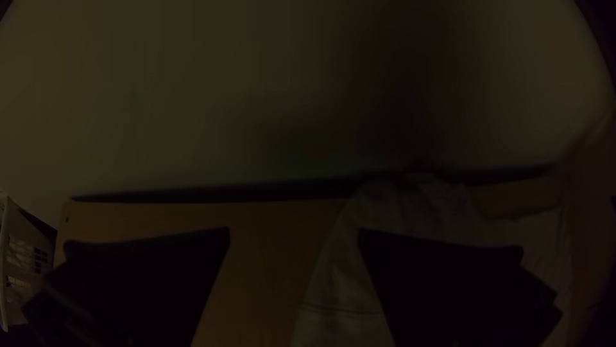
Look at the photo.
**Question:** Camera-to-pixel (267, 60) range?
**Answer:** That's 0.155 meters.

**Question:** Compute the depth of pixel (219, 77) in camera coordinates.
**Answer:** Pixel (219, 77) sits about 0.161 meters away.

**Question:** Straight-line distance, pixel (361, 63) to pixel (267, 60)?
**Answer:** Approximately 0.076 meters.

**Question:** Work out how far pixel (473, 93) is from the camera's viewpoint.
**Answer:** Estimated at 0.171 meters.

